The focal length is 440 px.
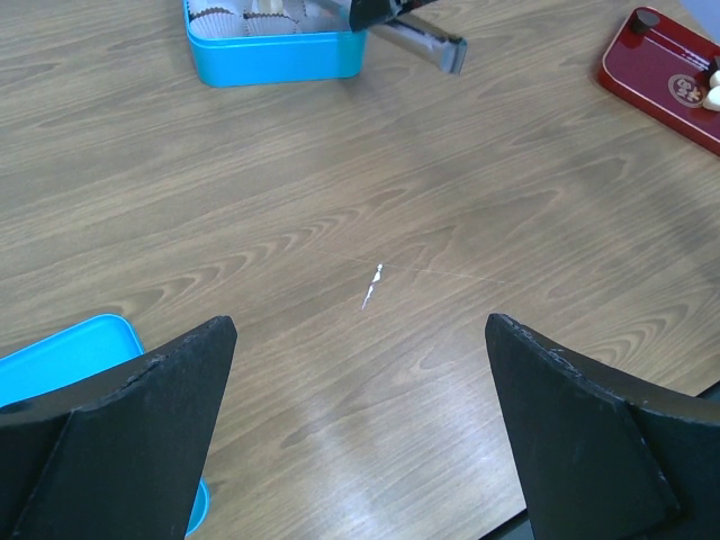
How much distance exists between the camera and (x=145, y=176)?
0.424m

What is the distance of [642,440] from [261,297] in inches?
14.10

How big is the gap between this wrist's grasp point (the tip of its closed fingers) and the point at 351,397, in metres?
0.246

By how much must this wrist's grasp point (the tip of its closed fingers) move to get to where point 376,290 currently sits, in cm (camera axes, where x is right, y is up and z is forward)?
(1.4, 0.1, 26.7)

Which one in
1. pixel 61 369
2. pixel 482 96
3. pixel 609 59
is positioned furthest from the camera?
pixel 609 59

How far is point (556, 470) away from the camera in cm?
9.7

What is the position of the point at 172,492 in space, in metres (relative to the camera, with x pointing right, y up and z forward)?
(-0.044, -0.051, 0.101)

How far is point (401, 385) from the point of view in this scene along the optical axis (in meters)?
0.388

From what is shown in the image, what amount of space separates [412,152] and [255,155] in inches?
6.56

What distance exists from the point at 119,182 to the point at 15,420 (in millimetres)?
414

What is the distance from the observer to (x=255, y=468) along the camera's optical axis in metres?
0.349

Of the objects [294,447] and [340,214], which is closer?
[294,447]

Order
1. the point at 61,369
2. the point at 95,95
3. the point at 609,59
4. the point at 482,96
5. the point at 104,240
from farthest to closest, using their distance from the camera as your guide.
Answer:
the point at 609,59 > the point at 482,96 > the point at 95,95 > the point at 104,240 > the point at 61,369

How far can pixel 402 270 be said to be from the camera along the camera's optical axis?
1.403 feet

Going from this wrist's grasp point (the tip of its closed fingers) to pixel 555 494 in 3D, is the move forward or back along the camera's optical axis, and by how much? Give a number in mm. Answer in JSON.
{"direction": "back", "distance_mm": 52}

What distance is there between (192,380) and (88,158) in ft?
1.331

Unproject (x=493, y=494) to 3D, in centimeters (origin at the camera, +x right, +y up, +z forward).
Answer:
(10.9, -18.6, 36.7)

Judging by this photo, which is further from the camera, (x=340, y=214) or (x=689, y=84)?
(x=689, y=84)

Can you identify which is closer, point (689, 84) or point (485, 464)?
point (485, 464)

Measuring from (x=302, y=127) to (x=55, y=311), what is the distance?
289mm

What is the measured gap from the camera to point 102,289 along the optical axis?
38.0cm

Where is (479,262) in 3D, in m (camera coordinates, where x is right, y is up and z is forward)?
(0.117, 0.011, 0.443)

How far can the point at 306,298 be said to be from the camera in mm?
404

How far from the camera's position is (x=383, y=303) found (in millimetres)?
413

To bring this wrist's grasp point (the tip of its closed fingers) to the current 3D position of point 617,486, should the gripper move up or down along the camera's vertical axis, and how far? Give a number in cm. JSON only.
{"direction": "down", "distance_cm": 1.9}

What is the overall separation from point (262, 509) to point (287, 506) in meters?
0.019

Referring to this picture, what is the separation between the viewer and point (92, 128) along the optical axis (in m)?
0.434
